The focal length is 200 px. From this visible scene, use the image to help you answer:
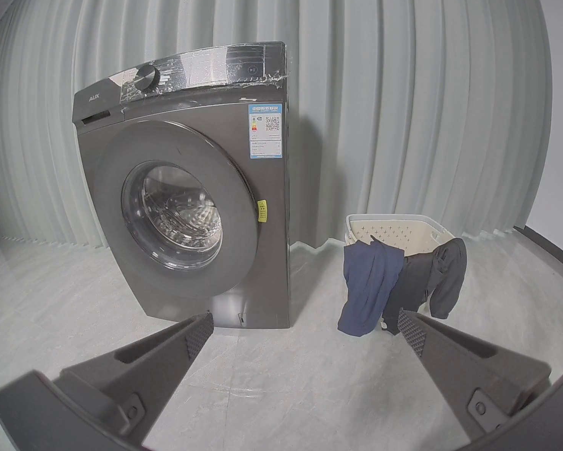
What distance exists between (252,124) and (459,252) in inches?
26.94

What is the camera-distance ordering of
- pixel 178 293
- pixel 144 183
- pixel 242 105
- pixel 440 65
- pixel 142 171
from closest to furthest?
pixel 242 105
pixel 142 171
pixel 144 183
pixel 178 293
pixel 440 65

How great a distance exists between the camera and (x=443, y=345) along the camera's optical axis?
0.055 metres

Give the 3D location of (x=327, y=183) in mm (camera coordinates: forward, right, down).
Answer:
(959, 229, -208)

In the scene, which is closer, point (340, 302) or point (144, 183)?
point (144, 183)

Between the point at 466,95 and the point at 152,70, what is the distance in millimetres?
1380

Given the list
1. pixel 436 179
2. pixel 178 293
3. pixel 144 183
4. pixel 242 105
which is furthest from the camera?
pixel 436 179

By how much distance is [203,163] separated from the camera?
372mm

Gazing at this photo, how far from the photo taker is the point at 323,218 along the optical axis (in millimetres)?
1038

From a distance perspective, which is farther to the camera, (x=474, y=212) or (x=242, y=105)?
(x=474, y=212)

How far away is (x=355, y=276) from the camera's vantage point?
0.541 m

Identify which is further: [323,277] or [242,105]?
[323,277]

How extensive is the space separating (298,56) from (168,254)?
964 mm

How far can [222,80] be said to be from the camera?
32.0 cm

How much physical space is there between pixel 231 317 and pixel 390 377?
0.559 meters

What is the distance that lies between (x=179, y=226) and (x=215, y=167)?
29.7cm

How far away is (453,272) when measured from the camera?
0.470 metres

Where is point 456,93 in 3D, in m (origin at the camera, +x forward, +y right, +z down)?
(0.696, 0.944, -0.724)

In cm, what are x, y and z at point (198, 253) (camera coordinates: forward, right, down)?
(55.3, -24.0, 8.1)

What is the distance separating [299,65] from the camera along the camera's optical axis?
2.469 ft

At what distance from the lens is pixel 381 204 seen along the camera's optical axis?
1017 millimetres

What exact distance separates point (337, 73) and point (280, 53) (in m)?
0.632

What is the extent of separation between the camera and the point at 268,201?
0.446 meters
